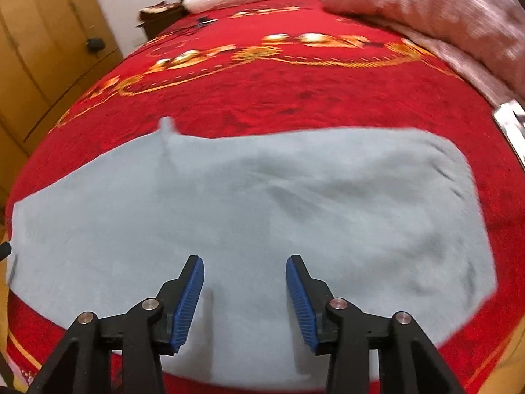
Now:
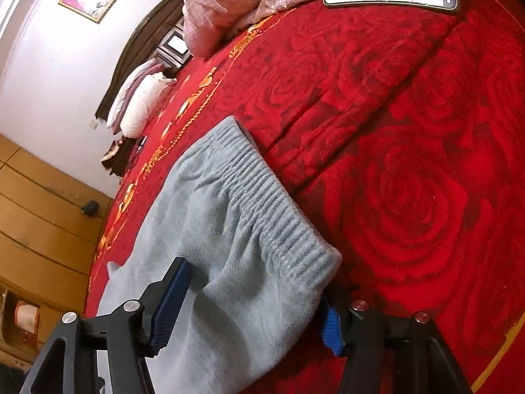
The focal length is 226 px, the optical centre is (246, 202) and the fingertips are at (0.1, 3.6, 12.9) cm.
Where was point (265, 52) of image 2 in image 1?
[442, 94]
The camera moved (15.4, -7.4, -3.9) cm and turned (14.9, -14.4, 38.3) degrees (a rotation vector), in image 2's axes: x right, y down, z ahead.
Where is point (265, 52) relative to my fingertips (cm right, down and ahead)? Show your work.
In image 1: (442, 94)
Lens distortion: too large to triangulate
Estimated depth: about 22.9 cm
Right of the camera: about 2.4 cm
Down from the camera: about -18.1 cm
Offset = (right, down, depth) - fingertips = (2.4, -18.1, 22.9) - (0.1, 3.6, 12.9) = (2.3, -21.7, 10.0) cm
Between the fingers? no
